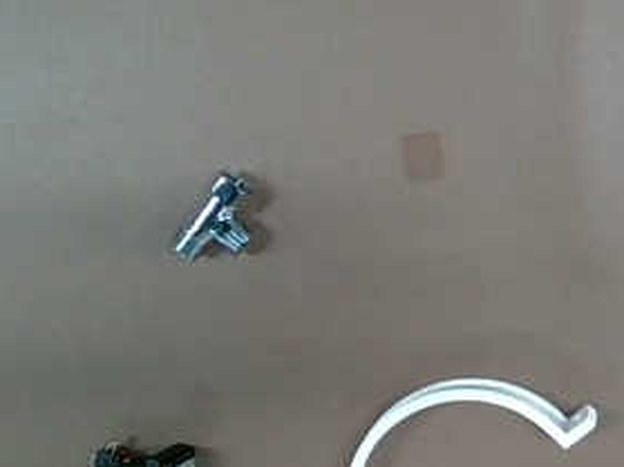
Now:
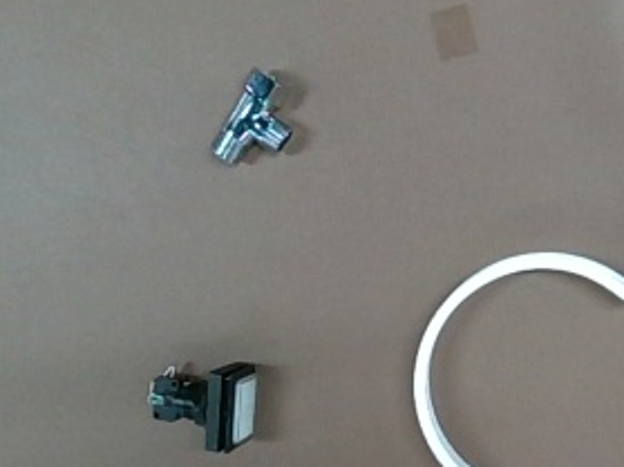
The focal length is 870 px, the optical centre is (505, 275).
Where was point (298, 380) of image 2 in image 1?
out of view
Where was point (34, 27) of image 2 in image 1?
[9, 100]
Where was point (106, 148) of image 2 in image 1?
[69, 226]
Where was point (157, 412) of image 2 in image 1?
out of view
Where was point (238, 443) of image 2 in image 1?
out of view
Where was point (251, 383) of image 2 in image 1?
out of view
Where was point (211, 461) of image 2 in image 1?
out of view
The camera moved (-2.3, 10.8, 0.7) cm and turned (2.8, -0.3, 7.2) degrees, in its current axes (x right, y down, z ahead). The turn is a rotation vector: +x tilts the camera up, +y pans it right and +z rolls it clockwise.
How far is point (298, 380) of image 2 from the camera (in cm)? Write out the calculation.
In image 1: out of view, so can't triangulate
Estimated depth ~ 55.2 cm
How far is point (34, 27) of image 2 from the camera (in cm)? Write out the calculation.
In image 1: (9, 100)
Lens distortion: small
With the camera's turn undone = (9, 100) rotated by (-2.8, 0.3, -7.2) degrees = (3, 207)
Disparity in y = 207 - 27 = 180 px
Pixels from centre = 207 - 275 = -68 px
Depth = (focal length * move down - pixels from centre * move ahead) / disparity = (870 * 10.8 - (-68) * 0.7) / 180 = (9396 - (-47.6)) / 180 = 9443.6 / 180 = 52.5 cm
